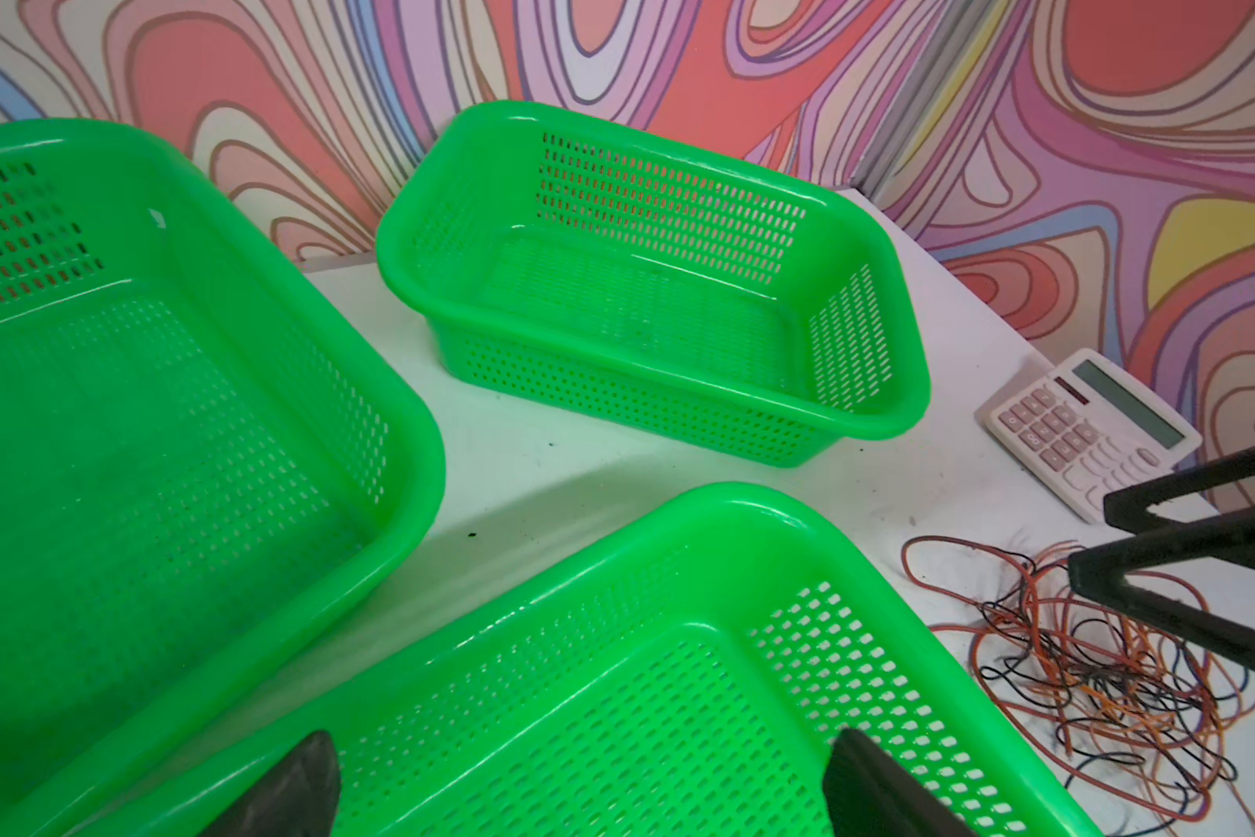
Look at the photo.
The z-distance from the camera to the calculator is 479 mm.
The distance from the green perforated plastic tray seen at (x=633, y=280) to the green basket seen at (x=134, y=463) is 405 mm.
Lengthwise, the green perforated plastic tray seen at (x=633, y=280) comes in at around 373 mm.
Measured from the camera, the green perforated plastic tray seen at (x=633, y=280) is 504 mm away.
